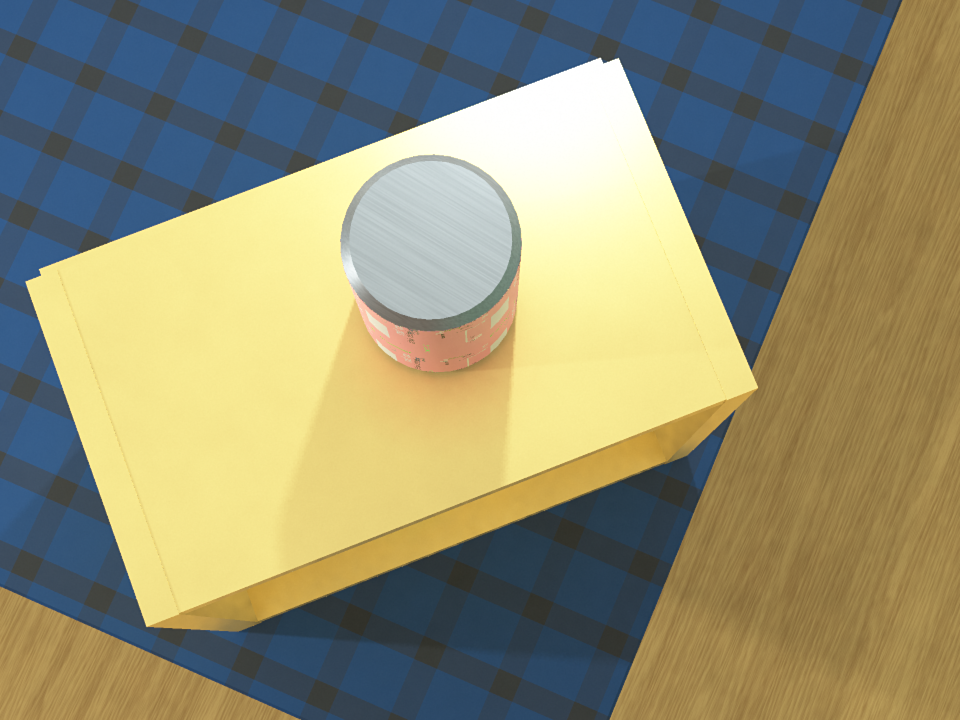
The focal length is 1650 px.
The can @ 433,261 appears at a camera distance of 66.6 centimetres.
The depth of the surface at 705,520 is 187.4 centimetres.
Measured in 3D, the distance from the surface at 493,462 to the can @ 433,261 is 13.2 centimetres.
